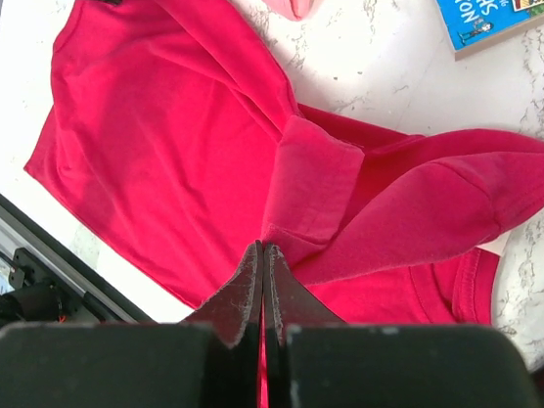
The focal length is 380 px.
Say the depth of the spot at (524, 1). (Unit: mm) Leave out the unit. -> 264
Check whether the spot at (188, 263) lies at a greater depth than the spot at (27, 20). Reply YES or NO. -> NO
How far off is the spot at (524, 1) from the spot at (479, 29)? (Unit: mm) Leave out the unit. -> 32
